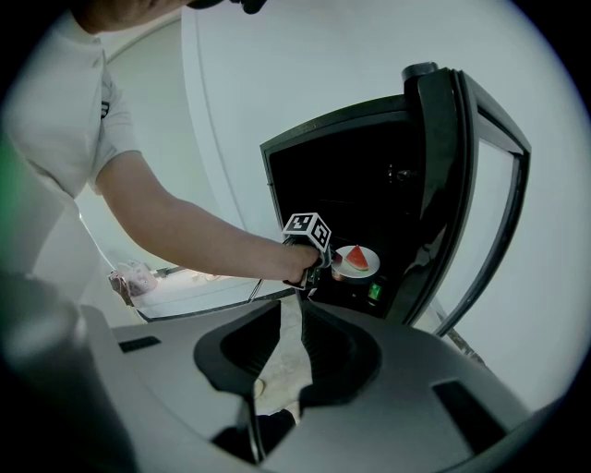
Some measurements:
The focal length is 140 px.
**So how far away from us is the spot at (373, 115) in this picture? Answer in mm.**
128 mm.

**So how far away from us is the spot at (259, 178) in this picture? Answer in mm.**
716 mm.

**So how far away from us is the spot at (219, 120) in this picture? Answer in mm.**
536 mm.

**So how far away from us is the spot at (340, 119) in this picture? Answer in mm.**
162 mm.

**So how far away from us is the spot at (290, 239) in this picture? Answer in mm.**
303 mm.

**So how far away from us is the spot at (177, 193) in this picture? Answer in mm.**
752 mm.

